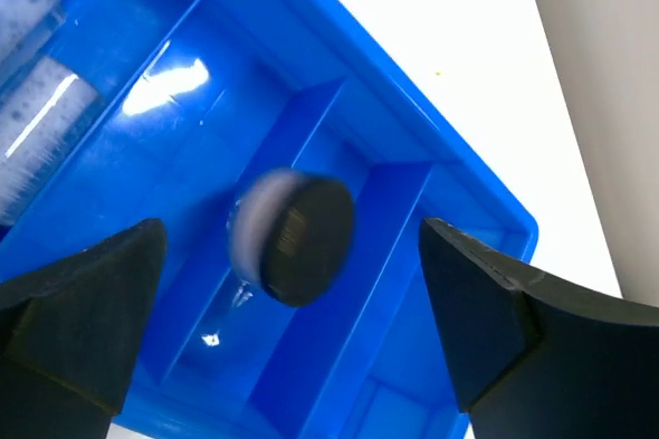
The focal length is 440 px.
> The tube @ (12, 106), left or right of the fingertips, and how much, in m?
left by 0.113
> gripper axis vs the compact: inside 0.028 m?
No.
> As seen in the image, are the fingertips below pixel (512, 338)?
No.
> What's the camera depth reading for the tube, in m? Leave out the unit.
0.176
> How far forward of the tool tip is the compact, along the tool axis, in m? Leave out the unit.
0.019
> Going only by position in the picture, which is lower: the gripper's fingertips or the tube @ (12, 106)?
The gripper's fingertips.
